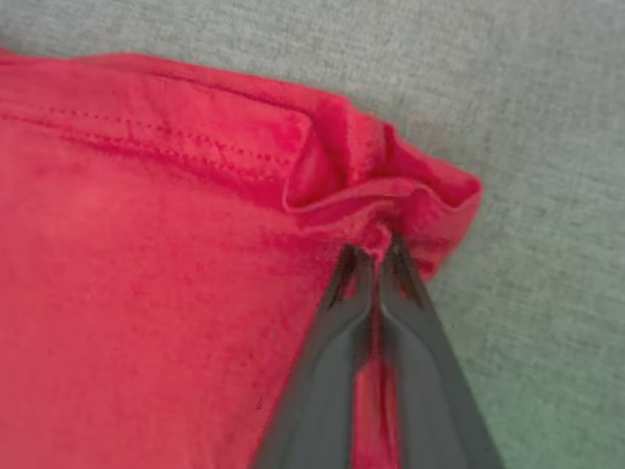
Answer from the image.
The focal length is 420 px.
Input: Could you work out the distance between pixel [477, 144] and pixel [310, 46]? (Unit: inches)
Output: 2.3 in
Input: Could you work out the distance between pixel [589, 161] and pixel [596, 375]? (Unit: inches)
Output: 2.3 in
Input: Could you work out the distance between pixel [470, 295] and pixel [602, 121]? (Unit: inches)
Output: 2.5 in
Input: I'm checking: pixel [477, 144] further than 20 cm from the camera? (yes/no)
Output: No
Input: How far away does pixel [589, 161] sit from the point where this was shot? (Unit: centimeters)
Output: 10.8 cm
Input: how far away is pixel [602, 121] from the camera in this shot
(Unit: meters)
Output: 0.108 m
